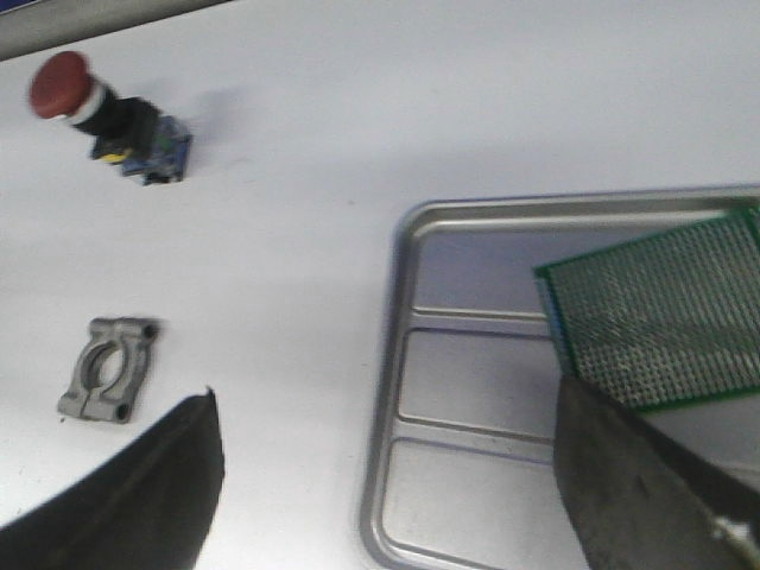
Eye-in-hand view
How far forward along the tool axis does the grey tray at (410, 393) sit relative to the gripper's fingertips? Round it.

0.10 m

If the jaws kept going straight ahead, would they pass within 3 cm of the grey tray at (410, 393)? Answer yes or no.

No

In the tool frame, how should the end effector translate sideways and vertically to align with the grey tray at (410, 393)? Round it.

0.01 m right, 0.06 m down

